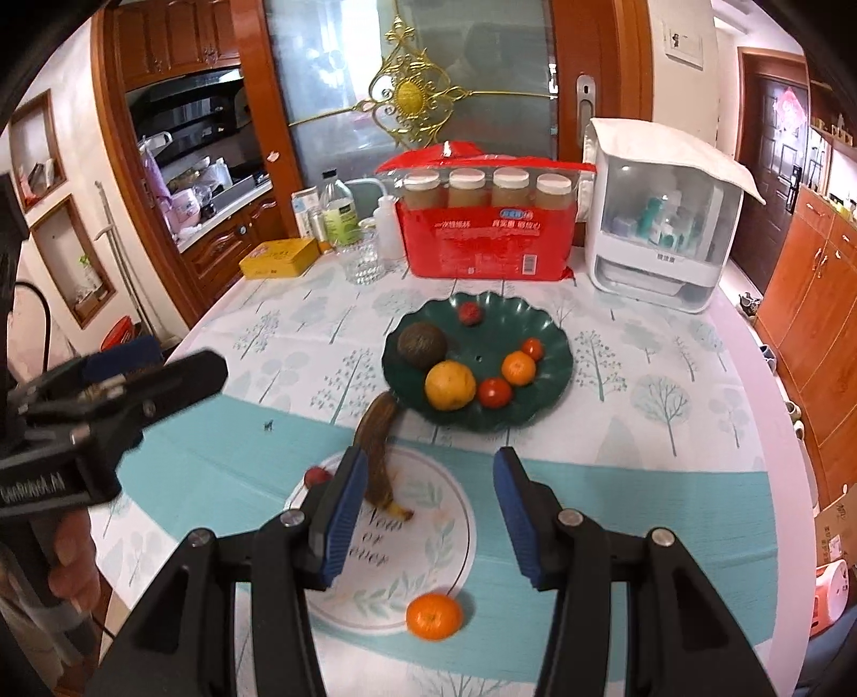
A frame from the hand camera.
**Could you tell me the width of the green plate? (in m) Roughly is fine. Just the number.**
0.24

